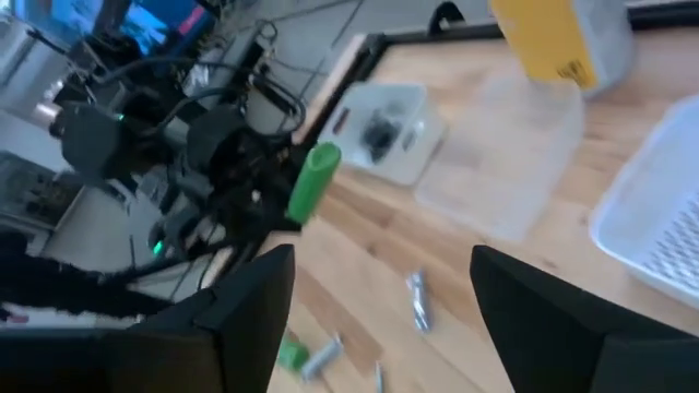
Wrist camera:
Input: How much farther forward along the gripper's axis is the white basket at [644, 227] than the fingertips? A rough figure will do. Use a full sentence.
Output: Along where the gripper points, the separation between its tips and the white basket at [644, 227] is 180 millimetres.
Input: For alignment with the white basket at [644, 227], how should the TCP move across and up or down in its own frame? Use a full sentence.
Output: To center the white basket at [644, 227] on the tool axis, the gripper moves 246 millimetres right and 74 millimetres down.
